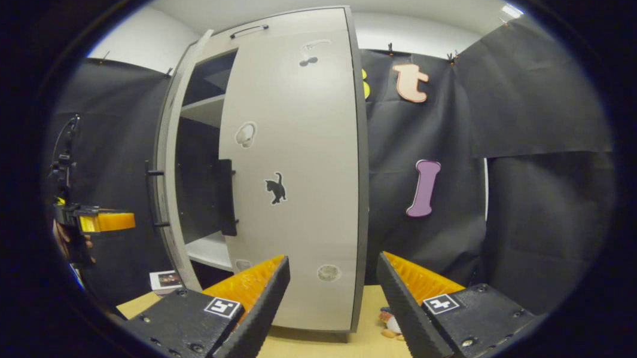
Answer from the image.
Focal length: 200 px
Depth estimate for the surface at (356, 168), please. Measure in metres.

Estimated at 0.294 m.

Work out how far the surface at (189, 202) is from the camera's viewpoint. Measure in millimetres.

461 mm or so.

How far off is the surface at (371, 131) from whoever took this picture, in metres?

That's 0.831 m.

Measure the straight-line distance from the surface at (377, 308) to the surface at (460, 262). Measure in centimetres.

Approximately 59.8 cm.

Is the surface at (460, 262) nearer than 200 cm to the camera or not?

Yes

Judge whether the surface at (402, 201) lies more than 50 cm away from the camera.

Yes

